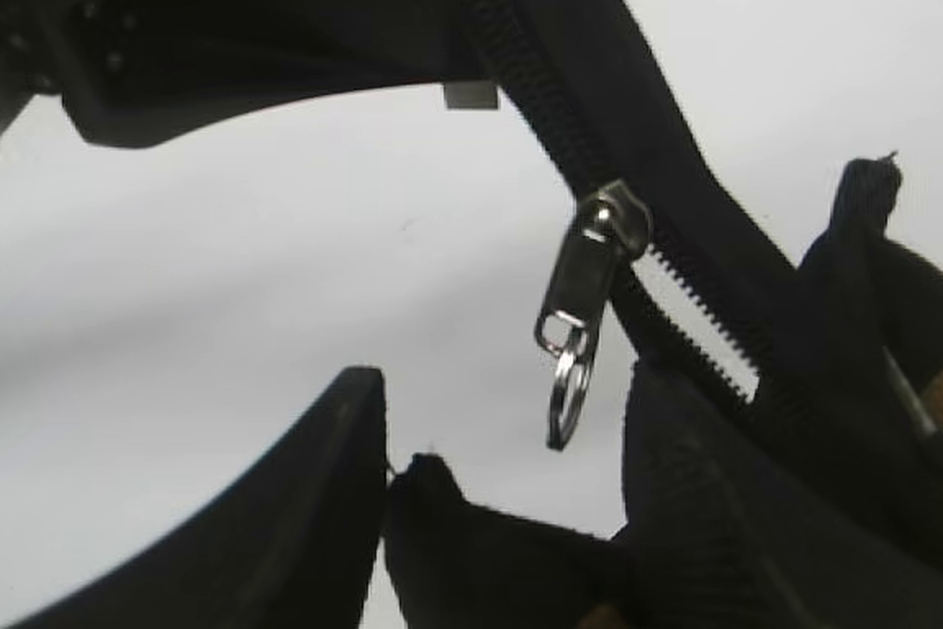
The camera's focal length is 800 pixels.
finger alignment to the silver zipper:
right: 1.5 centimetres, up: 3.1 centimetres
